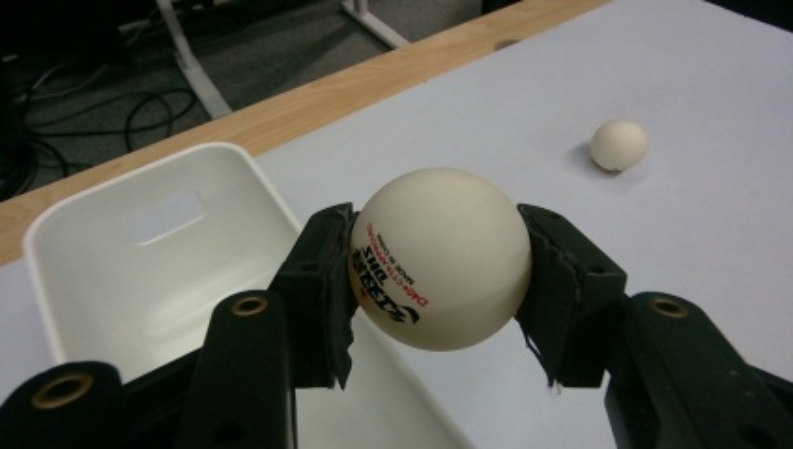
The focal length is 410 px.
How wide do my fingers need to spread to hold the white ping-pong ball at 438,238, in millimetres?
Approximately 40 mm
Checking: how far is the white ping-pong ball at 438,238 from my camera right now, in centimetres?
Approximately 8.3 cm
